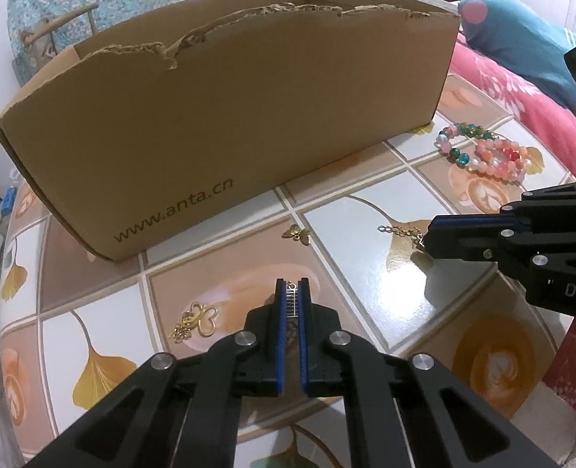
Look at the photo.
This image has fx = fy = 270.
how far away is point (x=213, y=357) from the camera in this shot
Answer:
The depth is 7.3 cm.
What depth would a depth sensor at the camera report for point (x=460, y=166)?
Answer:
18.4 cm or so.
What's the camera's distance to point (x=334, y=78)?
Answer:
Point (x=334, y=78) sits about 12.5 cm away.
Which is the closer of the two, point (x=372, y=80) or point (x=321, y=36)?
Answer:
Point (x=321, y=36), I think.
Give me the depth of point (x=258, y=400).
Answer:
That's 10.4 cm.
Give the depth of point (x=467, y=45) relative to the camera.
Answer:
Around 37.8 cm.
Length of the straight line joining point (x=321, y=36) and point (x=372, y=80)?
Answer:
Roughly 5.4 cm.
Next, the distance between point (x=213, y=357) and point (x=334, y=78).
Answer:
Roughly 14.0 cm in a straight line.
